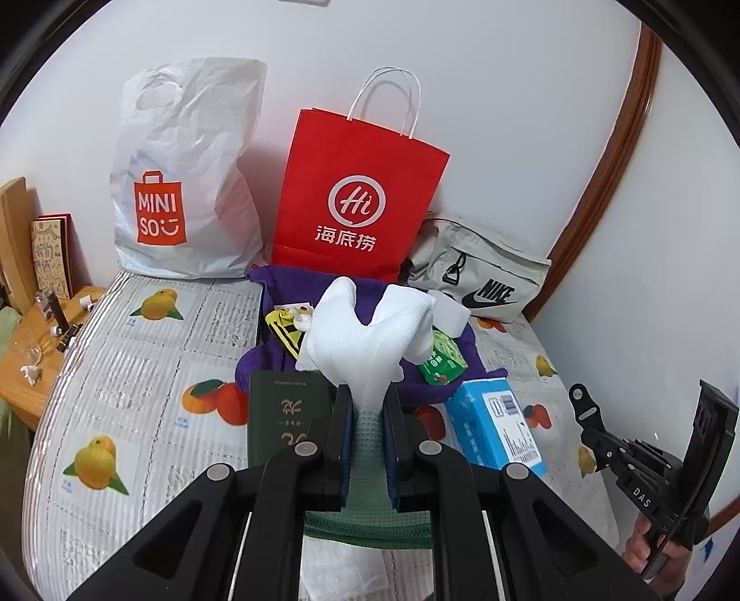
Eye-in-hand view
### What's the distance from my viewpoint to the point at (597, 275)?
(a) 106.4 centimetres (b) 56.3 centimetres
(b) 56.3 centimetres

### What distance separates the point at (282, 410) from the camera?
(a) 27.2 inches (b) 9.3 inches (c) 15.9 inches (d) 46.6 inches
(b) 9.3 inches

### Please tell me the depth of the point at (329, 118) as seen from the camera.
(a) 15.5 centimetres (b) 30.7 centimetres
(b) 30.7 centimetres

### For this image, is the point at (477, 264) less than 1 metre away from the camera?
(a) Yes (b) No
(a) Yes

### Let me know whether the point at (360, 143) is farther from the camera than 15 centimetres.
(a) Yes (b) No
(a) Yes

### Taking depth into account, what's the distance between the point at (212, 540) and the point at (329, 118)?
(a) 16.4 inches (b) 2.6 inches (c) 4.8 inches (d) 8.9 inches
(a) 16.4 inches

